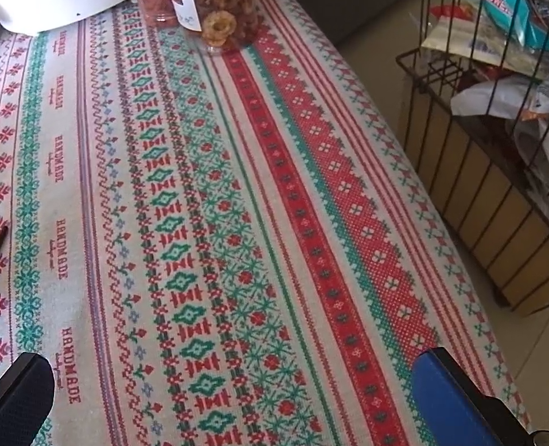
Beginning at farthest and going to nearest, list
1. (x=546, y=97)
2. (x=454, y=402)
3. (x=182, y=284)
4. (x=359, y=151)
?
(x=546, y=97) > (x=359, y=151) > (x=182, y=284) > (x=454, y=402)

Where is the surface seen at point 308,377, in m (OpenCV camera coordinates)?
(0.016, 0.069, 0.182)

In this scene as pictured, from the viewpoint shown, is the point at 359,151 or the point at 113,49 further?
the point at 113,49

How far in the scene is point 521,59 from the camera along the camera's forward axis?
0.280 metres

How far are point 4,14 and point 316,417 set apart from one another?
1.374 feet

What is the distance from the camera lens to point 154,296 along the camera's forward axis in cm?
20.9

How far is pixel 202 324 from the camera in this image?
200mm

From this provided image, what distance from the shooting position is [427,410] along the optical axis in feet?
0.330

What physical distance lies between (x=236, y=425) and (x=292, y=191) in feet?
0.409

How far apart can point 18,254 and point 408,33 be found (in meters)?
0.783

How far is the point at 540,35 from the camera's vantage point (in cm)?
24.5

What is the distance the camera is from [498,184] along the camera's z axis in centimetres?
37.5

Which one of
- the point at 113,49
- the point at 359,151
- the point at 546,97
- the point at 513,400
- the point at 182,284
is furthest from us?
the point at 113,49

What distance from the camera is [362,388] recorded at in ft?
0.574

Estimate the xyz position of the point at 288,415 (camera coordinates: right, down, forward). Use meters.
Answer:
(0.008, 0.084, 0.174)

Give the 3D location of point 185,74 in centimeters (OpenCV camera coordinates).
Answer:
(-6.3, -10.8, 29.1)

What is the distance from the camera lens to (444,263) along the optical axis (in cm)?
20.3

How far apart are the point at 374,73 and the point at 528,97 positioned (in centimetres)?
44.3

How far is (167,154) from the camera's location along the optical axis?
0.256 meters

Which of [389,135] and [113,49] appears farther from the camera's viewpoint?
[113,49]

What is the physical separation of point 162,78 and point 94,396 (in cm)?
22.0

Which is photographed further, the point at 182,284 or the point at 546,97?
the point at 546,97

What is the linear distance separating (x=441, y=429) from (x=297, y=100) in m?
0.221
